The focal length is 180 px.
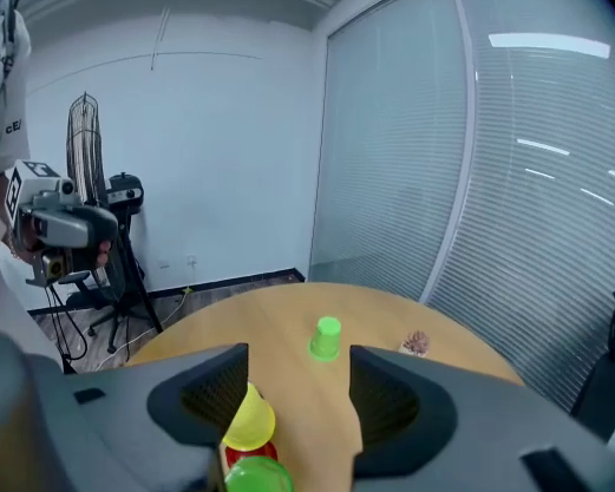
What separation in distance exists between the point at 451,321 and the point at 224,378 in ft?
2.201

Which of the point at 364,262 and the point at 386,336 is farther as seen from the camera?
the point at 364,262

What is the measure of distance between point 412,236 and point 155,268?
6.556 feet

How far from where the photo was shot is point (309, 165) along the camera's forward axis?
57.50 inches

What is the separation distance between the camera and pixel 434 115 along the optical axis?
1.970 feet

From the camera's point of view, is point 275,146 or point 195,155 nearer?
point 195,155

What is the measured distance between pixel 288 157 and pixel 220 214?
75.5 cm

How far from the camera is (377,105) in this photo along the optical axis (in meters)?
0.843

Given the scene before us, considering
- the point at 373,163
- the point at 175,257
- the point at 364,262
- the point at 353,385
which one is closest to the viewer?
the point at 353,385

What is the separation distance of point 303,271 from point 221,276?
2.817 feet

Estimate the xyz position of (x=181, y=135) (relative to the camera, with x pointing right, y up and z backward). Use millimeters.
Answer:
(-928, 854, -1047)

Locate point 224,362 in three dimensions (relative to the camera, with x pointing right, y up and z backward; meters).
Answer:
(-0.035, -0.050, -0.063)

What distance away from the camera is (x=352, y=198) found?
114.9 cm

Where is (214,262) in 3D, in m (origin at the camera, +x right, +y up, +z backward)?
(-0.891, -0.152, -1.566)

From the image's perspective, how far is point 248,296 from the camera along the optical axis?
505 millimetres

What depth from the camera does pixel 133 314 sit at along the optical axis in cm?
108.6

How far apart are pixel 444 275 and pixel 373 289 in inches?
14.98

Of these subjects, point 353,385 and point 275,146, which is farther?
point 275,146

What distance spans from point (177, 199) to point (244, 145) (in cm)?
69.6

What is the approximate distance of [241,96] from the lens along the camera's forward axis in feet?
3.656

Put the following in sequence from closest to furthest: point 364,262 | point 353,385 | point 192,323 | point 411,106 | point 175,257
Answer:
point 353,385, point 192,323, point 411,106, point 364,262, point 175,257

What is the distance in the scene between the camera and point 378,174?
3.082 feet

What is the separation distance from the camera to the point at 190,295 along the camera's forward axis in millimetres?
1540
